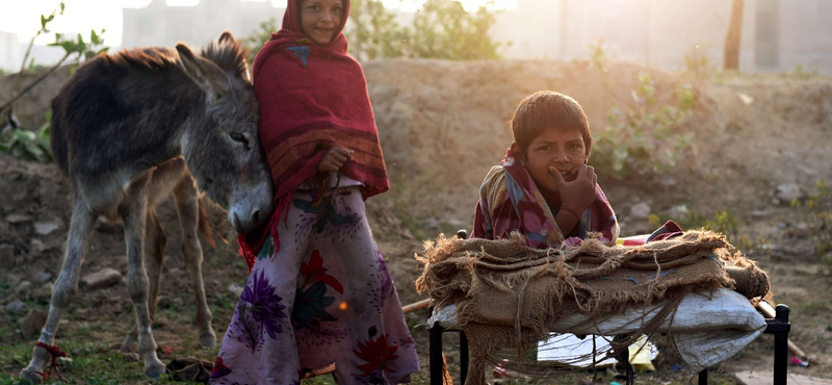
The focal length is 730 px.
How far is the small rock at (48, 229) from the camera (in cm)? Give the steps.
Opposite edges: (34, 228), (59, 227)
True size ≈ 21.2 cm
Size in the image = √((59 − 34)² + (228 − 227)²) = 25 px
Depth = focal length × true size ÷ size in the image = 730 × 21.2 ÷ 25 = 619.0 cm
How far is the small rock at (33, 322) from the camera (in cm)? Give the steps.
Opposite edges: (41, 310), (25, 338)
True size ≈ 21.2 cm
Size in the image = √((41 − 25)² + (338 − 310)²) = 32 px
Depth = focal length × true size ÷ size in the image = 730 × 21.2 ÷ 32 = 483.6 cm
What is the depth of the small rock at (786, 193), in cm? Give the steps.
Opposite edges: (774, 194), (802, 194)
True size ≈ 30.3 cm
Size in the image = 802 − 774 = 28 px
Depth = focal length × true size ÷ size in the image = 730 × 30.3 ÷ 28 = 790.0 cm
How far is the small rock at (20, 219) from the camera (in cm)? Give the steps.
Opposite edges: (4, 219), (32, 219)
True size ≈ 22.9 cm
Size in the image = 32 − 4 = 28 px
Depth = focal length × true size ÷ size in the image = 730 × 22.9 ÷ 28 = 597.0 cm
